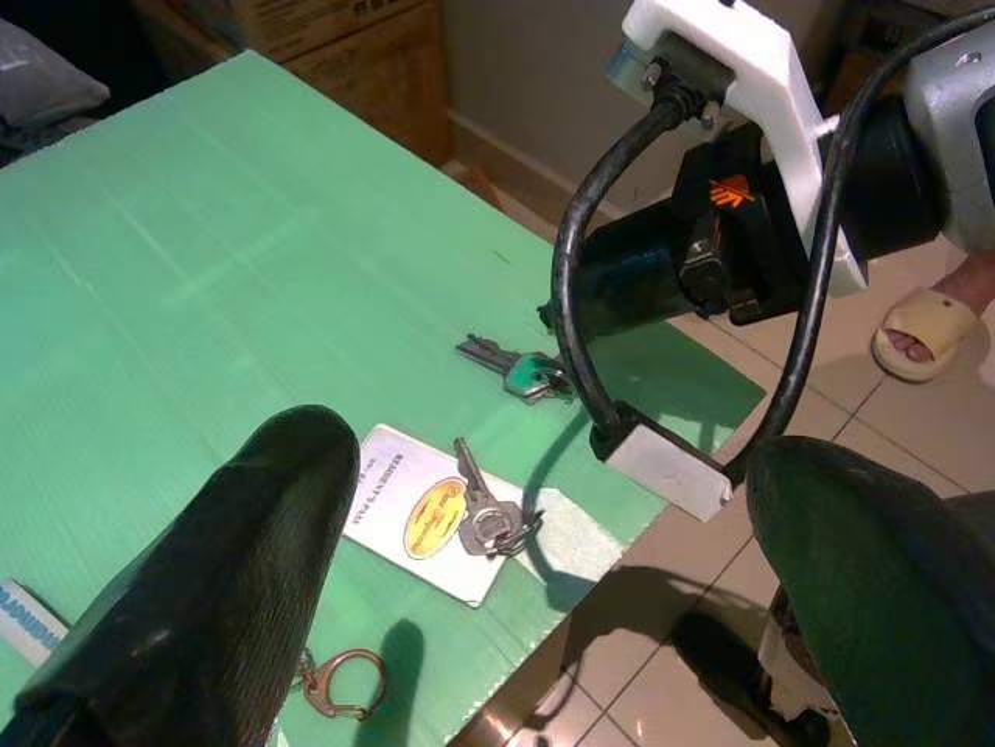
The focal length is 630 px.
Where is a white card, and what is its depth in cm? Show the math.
Pixel: (409, 505)
Endpoints: (398, 565), (456, 462)
Size in pixels = √((456 − 398)² + (565 − 462)²) = 118 px
True size ≈ 4.8 cm
Distance = focal length × true size / size in pixels = 630 × 4.8 / 118 = 25.6 cm
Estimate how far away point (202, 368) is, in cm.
31.0
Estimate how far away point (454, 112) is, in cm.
109.0
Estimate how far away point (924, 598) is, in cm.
6.5
